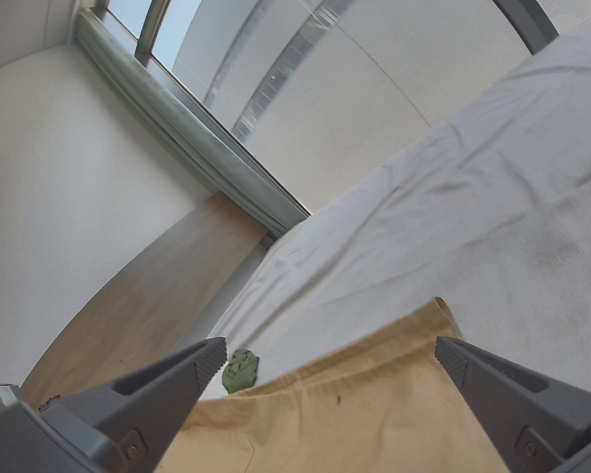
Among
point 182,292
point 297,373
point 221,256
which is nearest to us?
point 297,373

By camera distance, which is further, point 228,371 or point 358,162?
point 358,162

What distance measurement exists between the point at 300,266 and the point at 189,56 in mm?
1416

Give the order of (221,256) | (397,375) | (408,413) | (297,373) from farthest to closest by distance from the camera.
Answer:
(221,256) → (297,373) → (397,375) → (408,413)

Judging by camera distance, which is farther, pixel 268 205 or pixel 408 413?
pixel 268 205

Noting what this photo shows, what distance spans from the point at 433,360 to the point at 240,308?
0.794 metres

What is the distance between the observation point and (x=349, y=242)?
49.1 cm

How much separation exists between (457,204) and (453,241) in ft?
0.247

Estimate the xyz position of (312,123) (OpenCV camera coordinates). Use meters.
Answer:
(0.071, -0.553, 1.032)

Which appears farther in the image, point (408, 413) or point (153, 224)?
point (153, 224)

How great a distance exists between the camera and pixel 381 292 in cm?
28.0

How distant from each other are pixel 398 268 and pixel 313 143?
95.5 centimetres

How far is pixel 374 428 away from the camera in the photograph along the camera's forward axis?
0.462 ft

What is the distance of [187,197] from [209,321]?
0.713 metres

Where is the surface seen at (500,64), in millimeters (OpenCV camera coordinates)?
(781, -681, 516)

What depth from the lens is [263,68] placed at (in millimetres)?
974

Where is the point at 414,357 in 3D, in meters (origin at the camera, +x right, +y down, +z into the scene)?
(0.100, 0.107, 0.166)

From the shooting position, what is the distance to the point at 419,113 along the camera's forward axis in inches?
31.53

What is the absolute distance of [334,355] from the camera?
0.241 meters

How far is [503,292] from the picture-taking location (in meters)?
0.137

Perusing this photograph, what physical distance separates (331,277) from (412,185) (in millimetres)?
264

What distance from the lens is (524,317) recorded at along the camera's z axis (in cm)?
10.9

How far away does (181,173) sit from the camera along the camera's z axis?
1.329 metres
